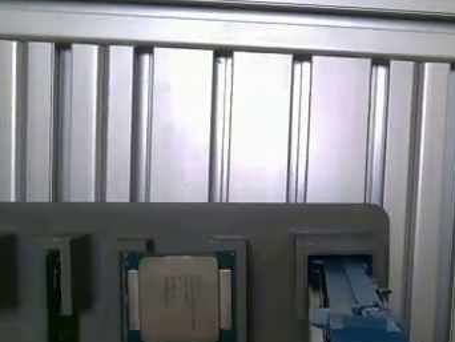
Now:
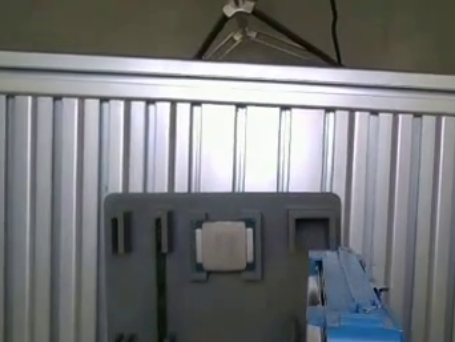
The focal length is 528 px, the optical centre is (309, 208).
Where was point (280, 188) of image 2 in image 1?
[283, 196]
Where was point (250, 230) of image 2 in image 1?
[227, 273]
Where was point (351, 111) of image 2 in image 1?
[413, 60]
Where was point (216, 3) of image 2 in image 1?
out of view
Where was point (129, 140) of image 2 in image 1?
[17, 107]
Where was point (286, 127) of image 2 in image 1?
[296, 87]
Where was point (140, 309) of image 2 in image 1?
out of view
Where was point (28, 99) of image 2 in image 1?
out of view
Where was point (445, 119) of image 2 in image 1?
out of view
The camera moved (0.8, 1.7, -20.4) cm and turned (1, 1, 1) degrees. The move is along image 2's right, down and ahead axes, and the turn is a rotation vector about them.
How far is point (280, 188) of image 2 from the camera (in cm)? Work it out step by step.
In image 1: (283, 196)
Lens distortion: small
With the camera's turn undone = (283, 196) rotated by (-1, -1, -1) degrees = (274, 206)
Shift in y = 206 - 188 = 18 px
Pixels from centre = 206 - 208 = -2 px
Depth = (focal length × move down - pixels from centre × move ahead) / shift = (528 × 1.7 - (-2) × (-20.4)) / 18 = (897.6 - 40.8) / 18 = 856.8 / 18 = 47.6 cm
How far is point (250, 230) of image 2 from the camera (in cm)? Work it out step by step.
In image 1: (227, 273)
Lens distortion: small
With the camera's turn undone = (227, 273) rotated by (-1, -1, -1) degrees = (219, 284)
Shift in y = 284 - 230 = 54 px
Pixels from centre = 284 - 208 = 76 px
Depth = (focal length × move down - pixels from centre × move ahead) / shift = (528 × 1.7 - 76 × (-20.4)) / 54 = (897.6 - (-1550.4)) / 54 = 2448 / 54 = 45.3 cm
